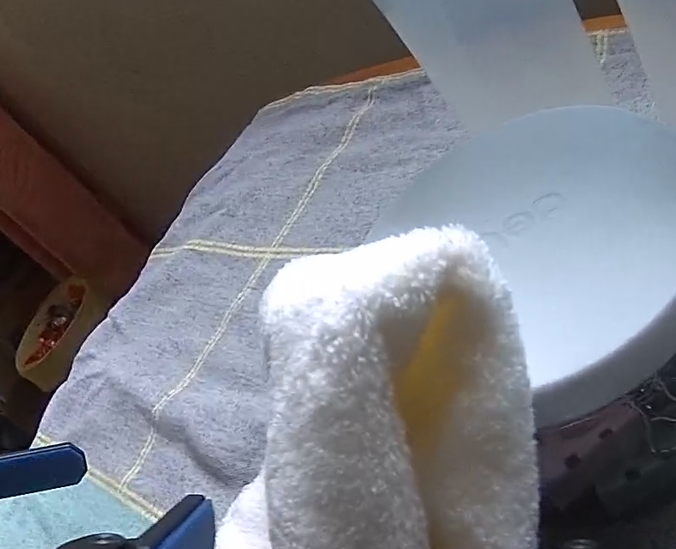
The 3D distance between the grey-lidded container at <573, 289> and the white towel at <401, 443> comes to 6.1 centimetres.
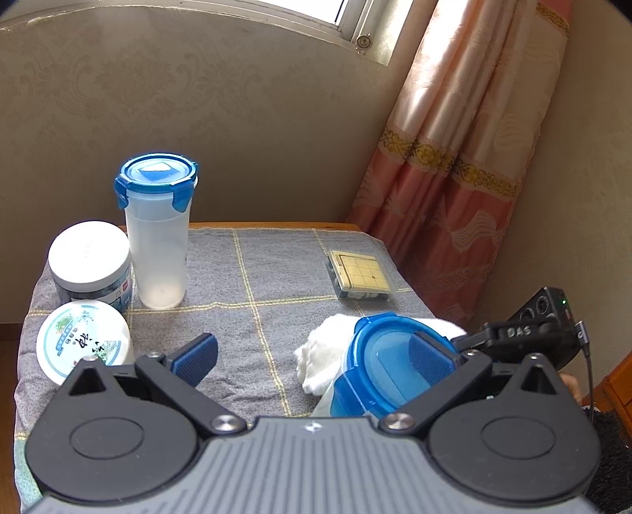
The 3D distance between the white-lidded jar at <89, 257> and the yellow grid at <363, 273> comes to 36.8 centimetres.
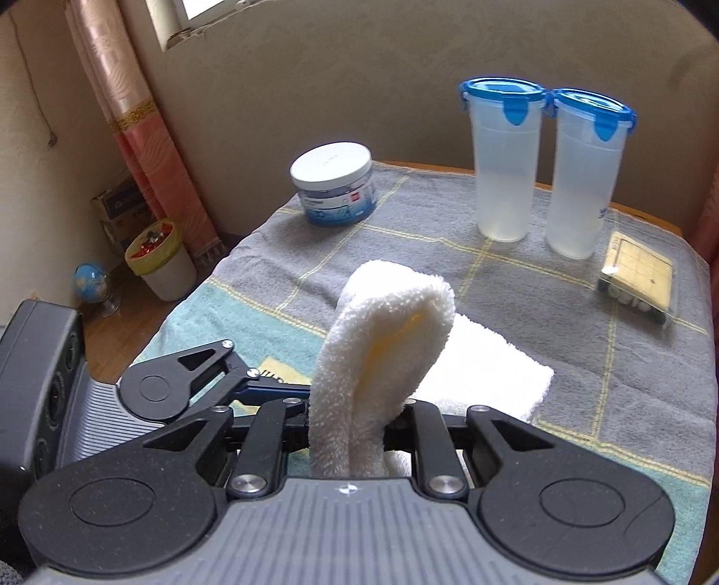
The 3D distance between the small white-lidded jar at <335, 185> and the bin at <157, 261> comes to 106.2 centimetres.
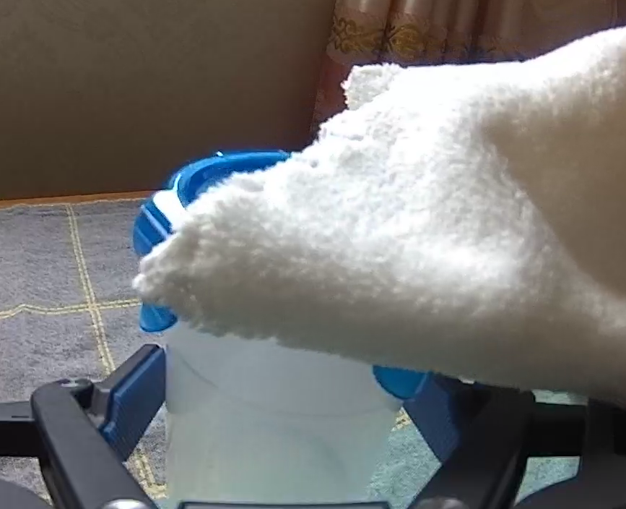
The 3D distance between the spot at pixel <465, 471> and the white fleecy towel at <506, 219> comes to 3.9 centimetres.
